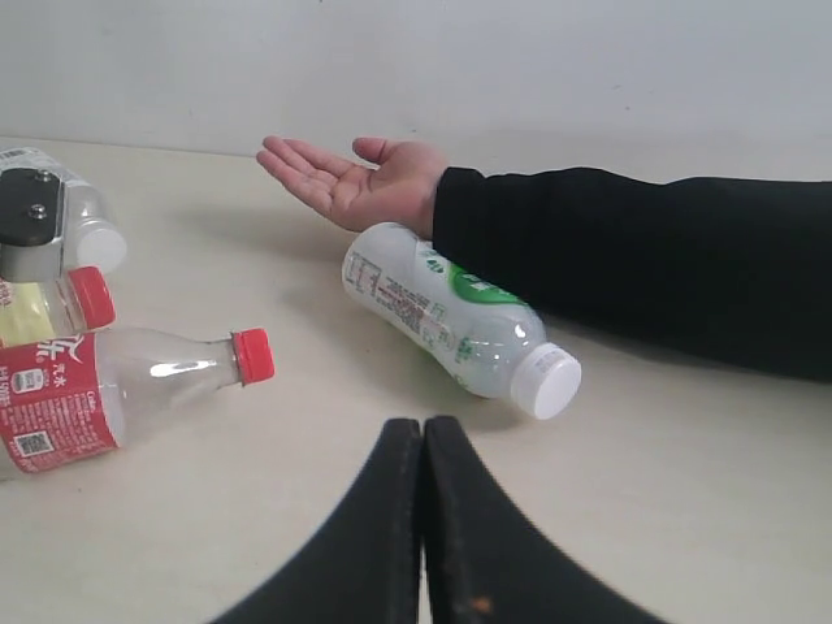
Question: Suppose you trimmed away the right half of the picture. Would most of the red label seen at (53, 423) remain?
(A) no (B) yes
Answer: (B) yes

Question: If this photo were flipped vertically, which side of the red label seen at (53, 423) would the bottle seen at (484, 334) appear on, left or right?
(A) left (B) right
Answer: (B) right

